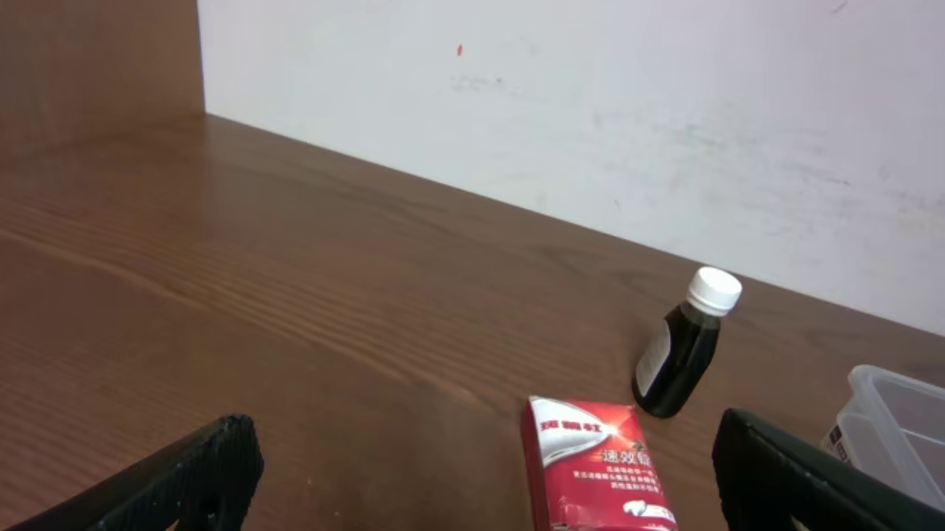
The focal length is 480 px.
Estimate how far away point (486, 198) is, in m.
0.62
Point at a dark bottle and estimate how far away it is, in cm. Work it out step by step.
Position in the image: (681, 348)
Opposite edges: (644, 408), (729, 273)
Size in pixels = √((729 − 644)² + (408 − 273)²) = 160 px
True size ≈ 11.5 cm
Distance from the camera = focal length × true size / size in pixels = 480 × 11.5 / 160 = 34.5 cm
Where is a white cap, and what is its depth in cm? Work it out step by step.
Position in the image: (713, 288)
Opposite edges: (704, 312), (723, 272)
Size in pixels = √((723 − 704)² + (312 − 272)²) = 44 px
True size ≈ 2.9 cm
Distance from the camera = focal length × true size / size in pixels = 480 × 2.9 / 44 = 31.6 cm
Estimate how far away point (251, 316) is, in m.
0.35
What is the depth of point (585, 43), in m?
0.51
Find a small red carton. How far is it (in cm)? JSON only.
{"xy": [595, 484], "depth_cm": 24.8}
